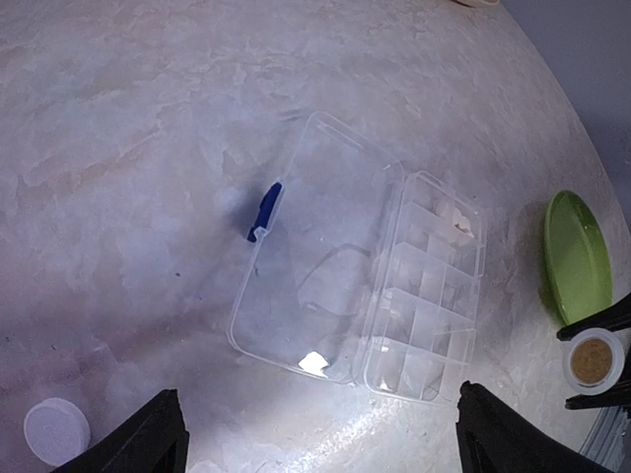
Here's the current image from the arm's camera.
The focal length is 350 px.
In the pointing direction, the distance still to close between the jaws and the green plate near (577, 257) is 180 mm.
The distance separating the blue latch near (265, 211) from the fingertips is 100 mm.
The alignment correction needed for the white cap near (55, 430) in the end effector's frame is 107 mm to the left and 26 mm down.
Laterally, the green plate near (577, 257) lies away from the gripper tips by 261 mm to the right.
